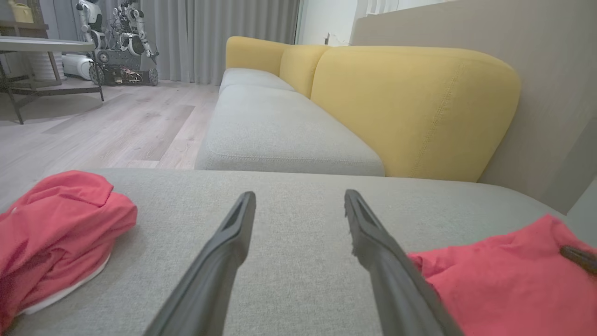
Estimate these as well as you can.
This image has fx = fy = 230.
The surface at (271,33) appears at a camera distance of 320.0 cm.
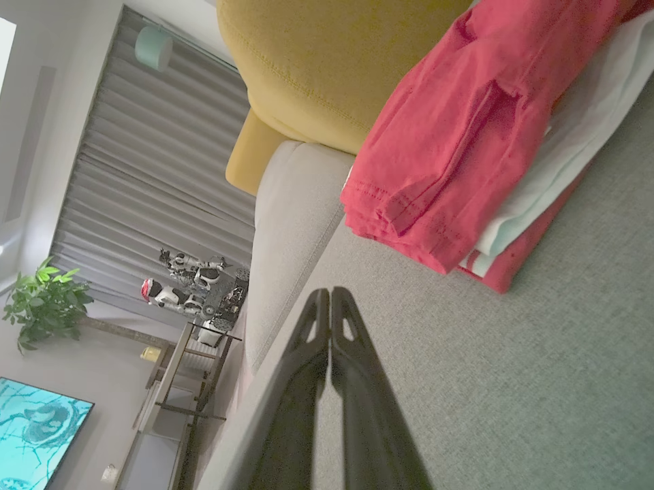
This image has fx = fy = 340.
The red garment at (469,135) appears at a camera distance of 17.0 cm.
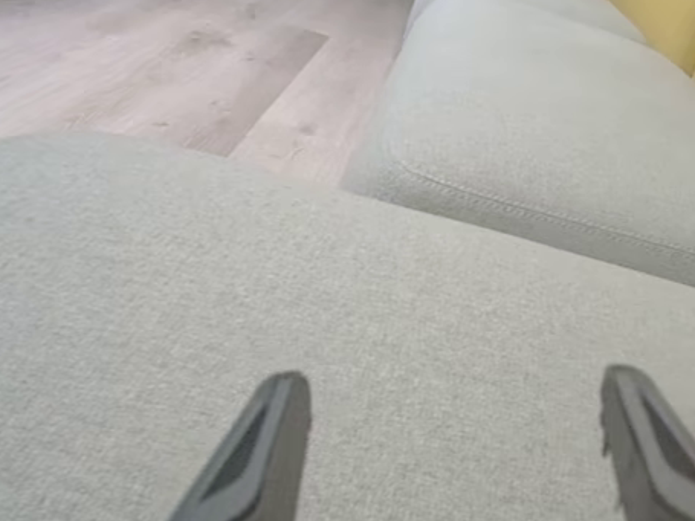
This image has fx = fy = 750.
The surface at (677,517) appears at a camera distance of 7.2 cm.
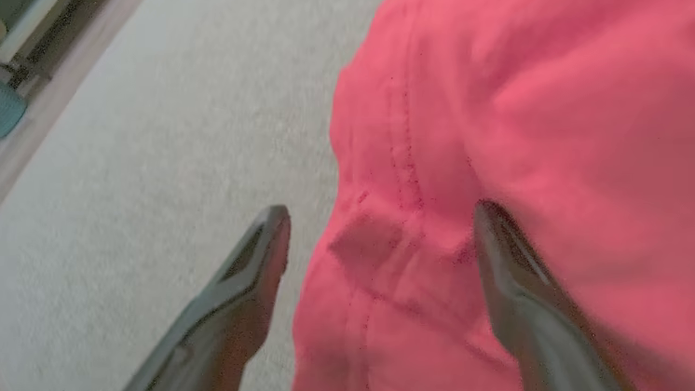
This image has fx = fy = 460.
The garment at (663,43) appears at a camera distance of 7.2 cm.
